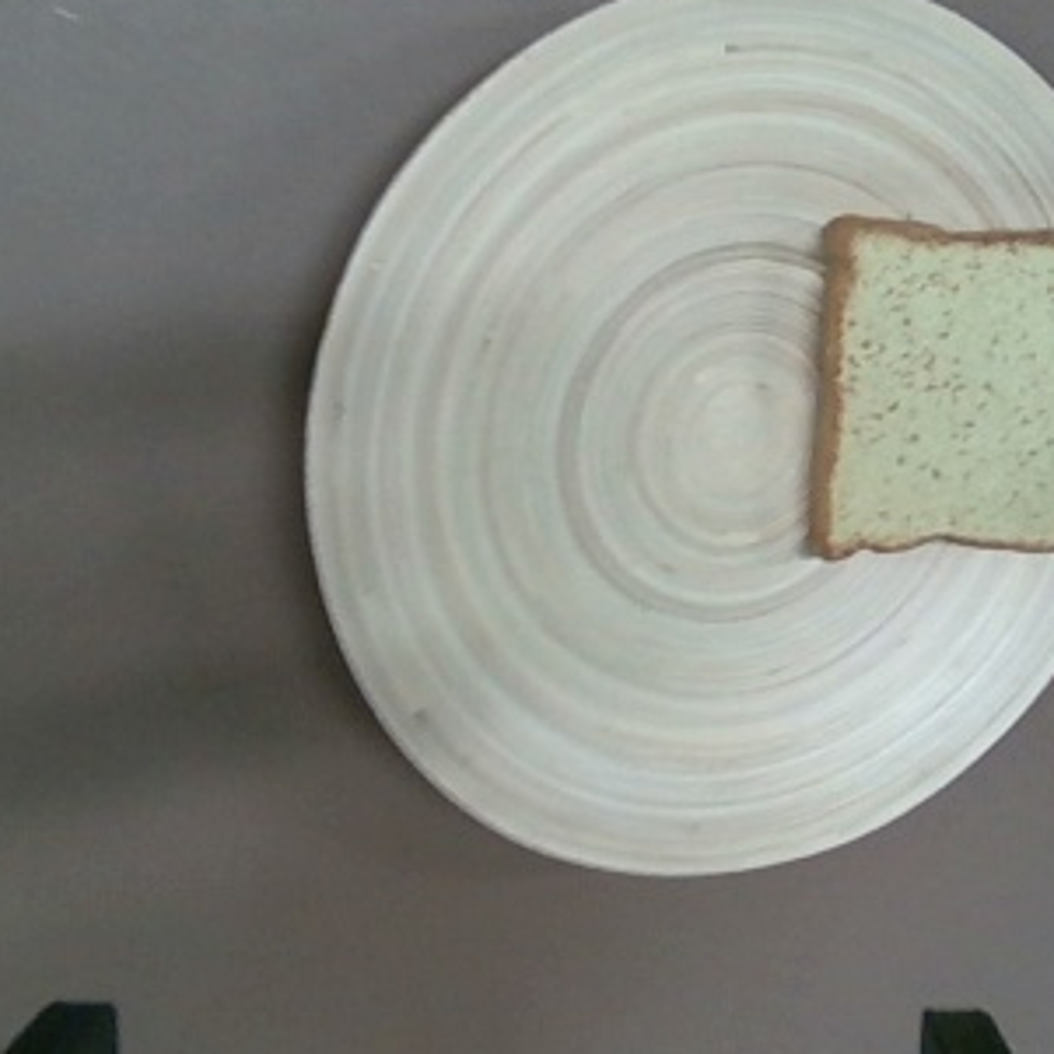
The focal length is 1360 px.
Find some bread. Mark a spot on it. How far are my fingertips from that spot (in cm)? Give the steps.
Where the fingertips would meet: pixel (524, 1036), depth: about 16.4 cm
Bread: pixel (1024, 386), depth: about 45.7 cm
Ahead = object depth - fingertip depth = 45.7 - 16.4 = 29.3 cm
Right of the fingertips: about 15.0 cm
Down from the fingertips: about -10.8 cm
Straight-line distance = sqrt(ahead^2 + right^2 + down^2) = sqrt(29.3^2 + 15.0^2 + (-10.8)^2) = 34.6 cm
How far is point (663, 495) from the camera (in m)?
0.463
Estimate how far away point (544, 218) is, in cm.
40.9
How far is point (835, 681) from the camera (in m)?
0.497
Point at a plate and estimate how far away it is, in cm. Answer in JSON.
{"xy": [593, 628], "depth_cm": 46.2}
